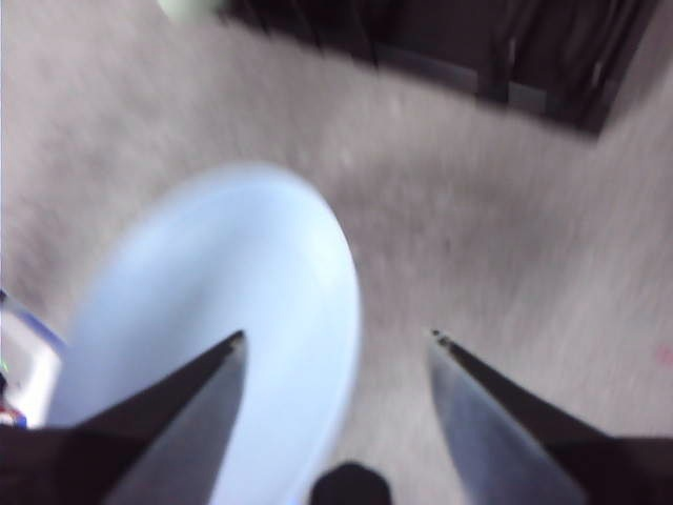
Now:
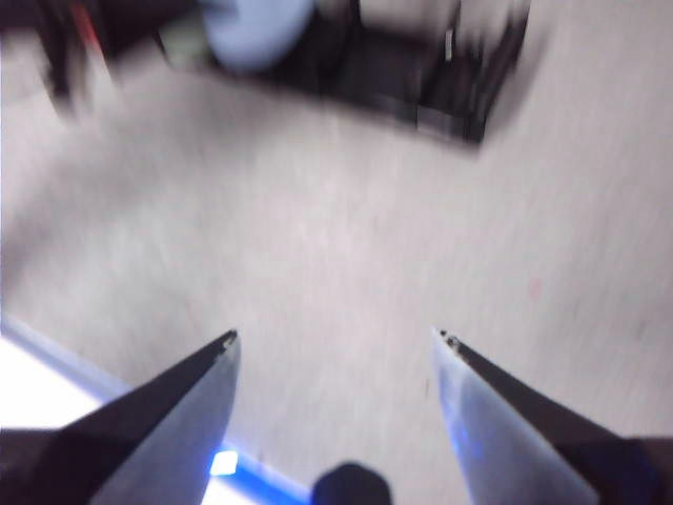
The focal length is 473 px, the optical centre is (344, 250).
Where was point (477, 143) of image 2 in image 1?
[596, 134]
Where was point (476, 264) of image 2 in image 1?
[581, 309]
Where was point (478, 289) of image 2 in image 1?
[582, 344]
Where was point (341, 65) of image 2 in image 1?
[403, 14]
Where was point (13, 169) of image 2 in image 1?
[43, 159]
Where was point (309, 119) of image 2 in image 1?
[361, 94]
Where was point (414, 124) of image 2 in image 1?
[504, 104]
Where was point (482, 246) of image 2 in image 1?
[591, 284]
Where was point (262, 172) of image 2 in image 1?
[304, 168]
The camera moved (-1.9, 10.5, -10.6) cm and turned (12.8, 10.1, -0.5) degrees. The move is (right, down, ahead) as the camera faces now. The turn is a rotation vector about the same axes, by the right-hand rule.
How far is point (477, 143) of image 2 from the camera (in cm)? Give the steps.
Same point in image 1: (596, 134)
Lens distortion: small
Corrected for the turn = (596, 134) rotated by (-12.8, -10.1, 0.5) degrees = (492, 248)
Shift in y = 248 − 143 = 105 px
Pixels from centre = 248 − 250 = -2 px
Depth = (focal length × move down − pixels from centre × move ahead) ÷ shift = (473 × 10.5 − (-2) × (-10.6)) ÷ 105 = (4966.5 − 21.2) ÷ 105 = 4945.3 ÷ 105 = 47.1 cm
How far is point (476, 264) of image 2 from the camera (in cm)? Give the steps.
Same point in image 1: (581, 309)
Lens distortion: small
Corrected for the turn = (581, 309) rotated by (-12.8, -10.1, 0.5) degrees = (492, 415)
Shift in y = 415 − 264 = 151 px
Pixels from centre = 415 − 250 = 165 px
Depth = (focal length × move down − pixels from centre × move ahead) ÷ shift = (473 × 10.5 − 165 × (-10.6)) ÷ 151 = (4966.5 − (-1749)) ÷ 151 = 6715.5 ÷ 151 = 44.5 cm
